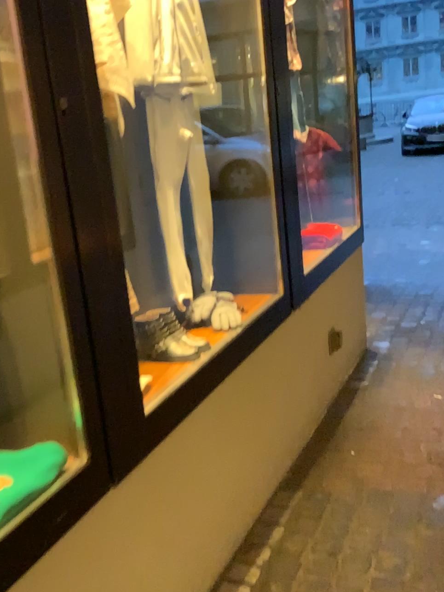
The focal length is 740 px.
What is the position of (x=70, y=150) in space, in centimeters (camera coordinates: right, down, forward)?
(-30, -29, 147)

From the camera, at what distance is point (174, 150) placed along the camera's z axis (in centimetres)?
238

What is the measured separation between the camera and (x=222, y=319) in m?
2.34

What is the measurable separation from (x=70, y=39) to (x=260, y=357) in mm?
1319

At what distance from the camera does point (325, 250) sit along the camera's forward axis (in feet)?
10.5

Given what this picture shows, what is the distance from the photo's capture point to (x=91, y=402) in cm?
152

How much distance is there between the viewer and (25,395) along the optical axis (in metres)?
1.60

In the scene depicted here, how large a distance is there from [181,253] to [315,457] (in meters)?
1.01

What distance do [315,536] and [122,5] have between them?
1.69 m

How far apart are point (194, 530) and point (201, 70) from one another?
4.77ft

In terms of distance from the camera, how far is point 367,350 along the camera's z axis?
4.05 m

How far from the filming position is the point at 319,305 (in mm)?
3176

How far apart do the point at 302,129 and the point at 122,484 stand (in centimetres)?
255

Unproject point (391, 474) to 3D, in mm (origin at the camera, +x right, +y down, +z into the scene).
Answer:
(607, 641, 2671)

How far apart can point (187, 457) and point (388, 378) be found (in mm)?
1898

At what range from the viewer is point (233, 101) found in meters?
2.61

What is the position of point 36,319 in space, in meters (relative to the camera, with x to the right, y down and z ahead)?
(-0.39, 0.05, 1.52)

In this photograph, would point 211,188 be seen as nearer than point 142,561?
No

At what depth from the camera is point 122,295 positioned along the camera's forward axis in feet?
5.30
